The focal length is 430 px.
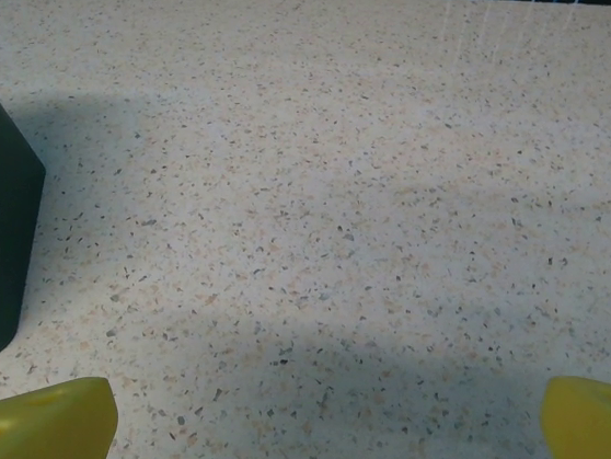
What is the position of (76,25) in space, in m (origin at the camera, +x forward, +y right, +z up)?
(0.364, -0.190, 0.169)

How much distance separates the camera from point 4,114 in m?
0.22

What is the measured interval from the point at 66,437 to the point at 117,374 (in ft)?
0.32

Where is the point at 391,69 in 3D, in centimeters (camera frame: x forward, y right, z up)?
(30.4, 6.1, 11.3)

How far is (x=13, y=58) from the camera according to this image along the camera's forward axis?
0.33m

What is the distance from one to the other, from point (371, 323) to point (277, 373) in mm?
44

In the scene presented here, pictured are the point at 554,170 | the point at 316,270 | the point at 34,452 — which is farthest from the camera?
the point at 554,170

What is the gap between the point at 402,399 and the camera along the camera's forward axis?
159mm

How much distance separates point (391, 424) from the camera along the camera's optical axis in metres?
0.15

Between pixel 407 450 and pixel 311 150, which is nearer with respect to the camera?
pixel 407 450

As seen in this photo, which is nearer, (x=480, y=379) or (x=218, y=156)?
(x=480, y=379)

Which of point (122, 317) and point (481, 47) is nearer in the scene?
point (122, 317)

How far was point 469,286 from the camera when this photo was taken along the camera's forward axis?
189 millimetres

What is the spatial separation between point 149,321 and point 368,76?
217 millimetres

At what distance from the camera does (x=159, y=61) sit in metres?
0.32

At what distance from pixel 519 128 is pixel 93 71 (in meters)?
0.29

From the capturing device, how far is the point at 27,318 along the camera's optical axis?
7.42 inches

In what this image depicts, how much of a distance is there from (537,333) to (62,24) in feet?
1.36

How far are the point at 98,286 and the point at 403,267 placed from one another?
140mm

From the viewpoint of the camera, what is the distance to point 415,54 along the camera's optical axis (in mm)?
317

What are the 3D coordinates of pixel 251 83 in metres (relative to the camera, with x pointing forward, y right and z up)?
(0.299, -0.037, 0.100)

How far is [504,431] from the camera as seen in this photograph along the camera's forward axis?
150 millimetres

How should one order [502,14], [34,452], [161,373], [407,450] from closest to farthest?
[34,452] → [407,450] → [161,373] → [502,14]
